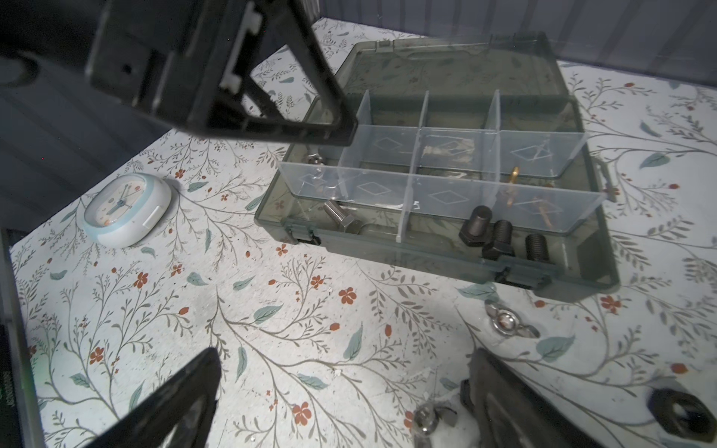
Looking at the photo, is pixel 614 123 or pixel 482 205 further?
pixel 614 123

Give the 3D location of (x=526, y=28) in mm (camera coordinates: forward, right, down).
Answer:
(396, 284, -281)

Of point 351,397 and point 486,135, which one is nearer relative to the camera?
point 351,397

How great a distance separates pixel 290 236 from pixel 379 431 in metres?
0.172

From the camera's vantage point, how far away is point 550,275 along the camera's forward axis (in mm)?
179

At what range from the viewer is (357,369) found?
21.3 cm

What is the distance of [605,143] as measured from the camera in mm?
280

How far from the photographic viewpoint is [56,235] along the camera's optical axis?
0.375m

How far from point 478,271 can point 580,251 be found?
91 mm

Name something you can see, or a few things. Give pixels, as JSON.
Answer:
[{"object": "organizer case", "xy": [426, 255]}]

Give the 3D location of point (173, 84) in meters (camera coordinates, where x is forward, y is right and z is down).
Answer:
(0.076, -0.052, -0.038)

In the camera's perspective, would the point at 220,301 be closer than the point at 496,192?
No

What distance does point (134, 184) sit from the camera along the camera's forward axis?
34.0cm

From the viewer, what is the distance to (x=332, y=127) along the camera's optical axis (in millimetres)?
121

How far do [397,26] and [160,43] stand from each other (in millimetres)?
594

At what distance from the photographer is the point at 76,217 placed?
389 mm

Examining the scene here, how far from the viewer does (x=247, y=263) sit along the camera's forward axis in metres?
0.287

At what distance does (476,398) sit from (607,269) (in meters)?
0.162
